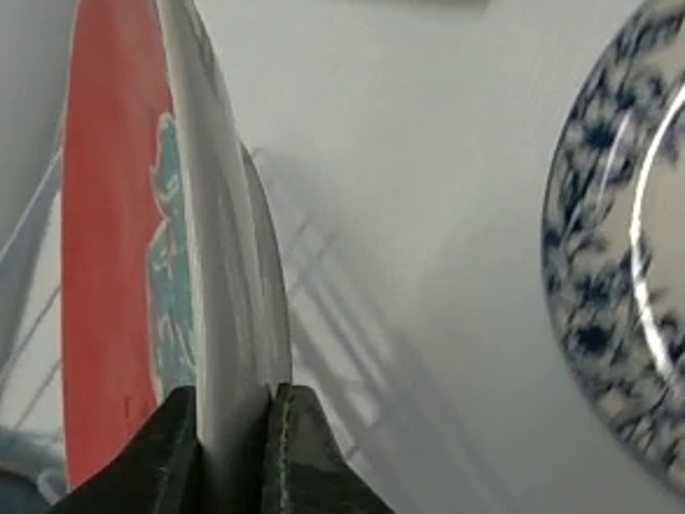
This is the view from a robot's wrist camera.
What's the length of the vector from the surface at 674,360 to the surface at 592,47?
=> 0.136 m.
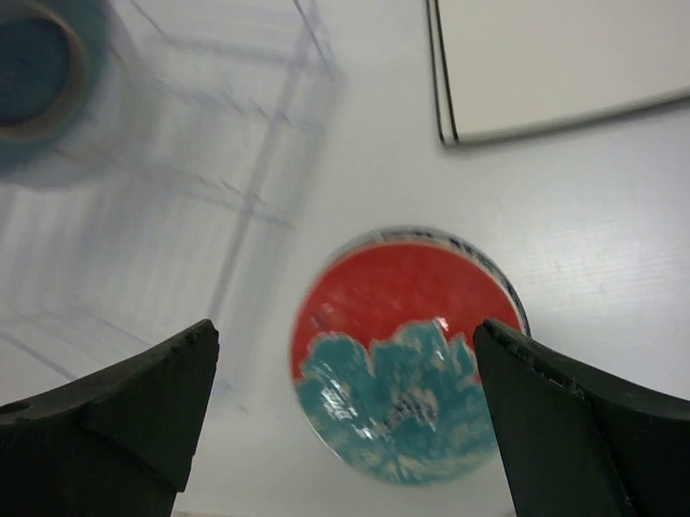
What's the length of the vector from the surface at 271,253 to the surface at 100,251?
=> 0.254 m.
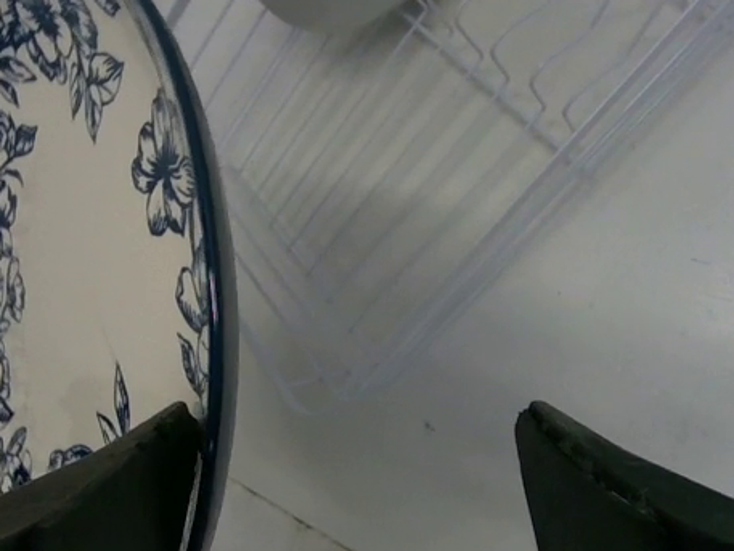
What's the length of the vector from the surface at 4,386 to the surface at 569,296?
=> 0.316 m.
